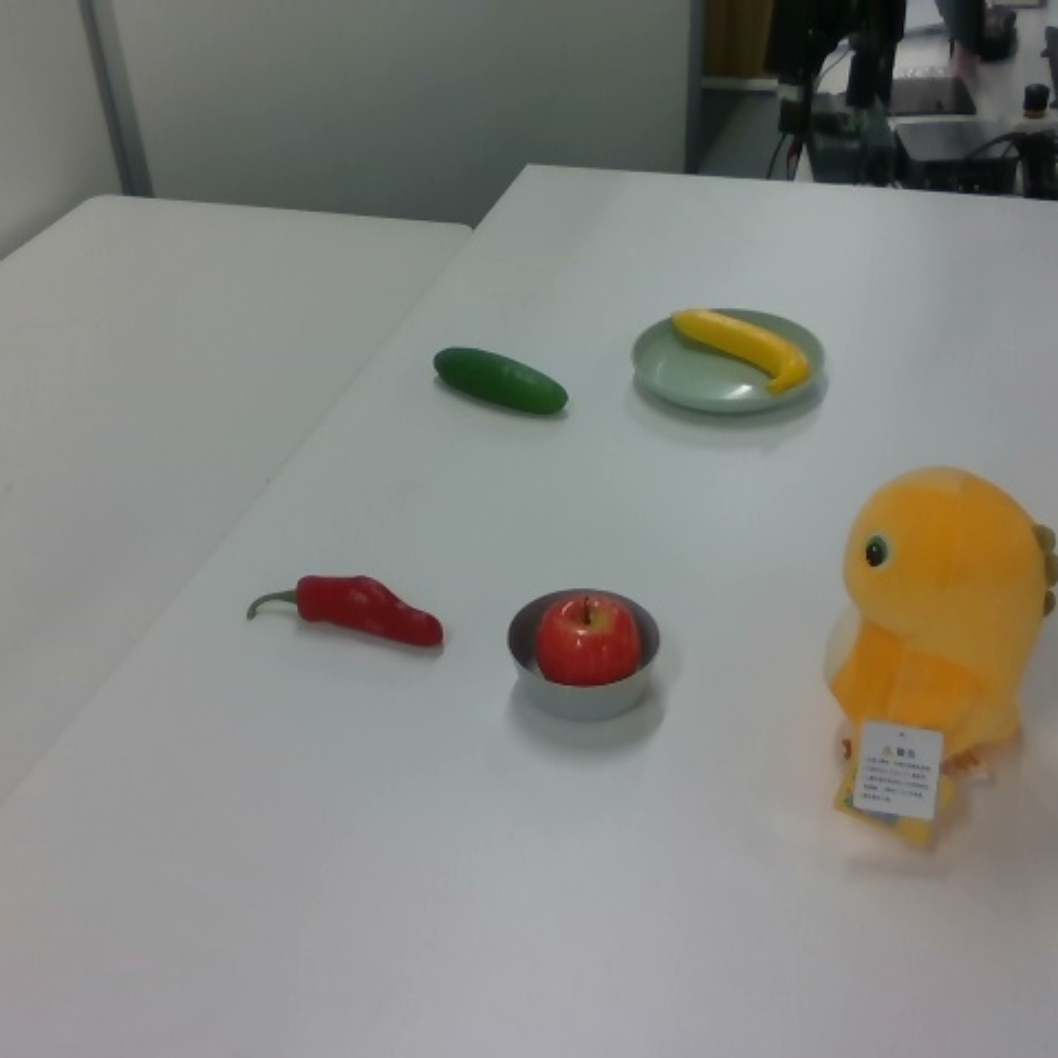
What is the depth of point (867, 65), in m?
1.030
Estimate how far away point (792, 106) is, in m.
0.978
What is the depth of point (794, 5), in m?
0.931
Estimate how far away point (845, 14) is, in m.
0.956
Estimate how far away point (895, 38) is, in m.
1.029
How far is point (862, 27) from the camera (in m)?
0.993
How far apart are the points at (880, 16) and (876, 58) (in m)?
0.043
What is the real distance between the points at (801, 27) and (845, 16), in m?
0.047
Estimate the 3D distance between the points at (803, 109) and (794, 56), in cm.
4.8
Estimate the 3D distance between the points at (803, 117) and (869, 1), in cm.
9.3
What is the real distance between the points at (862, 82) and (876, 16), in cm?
5.9
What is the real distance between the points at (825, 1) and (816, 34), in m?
0.031
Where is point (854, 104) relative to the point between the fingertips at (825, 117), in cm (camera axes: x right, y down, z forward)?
2.9, -1.8, 2.5
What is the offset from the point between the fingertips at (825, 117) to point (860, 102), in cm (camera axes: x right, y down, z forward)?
3.3, -1.8, 2.1
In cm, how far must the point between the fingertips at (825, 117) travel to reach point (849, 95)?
4.4
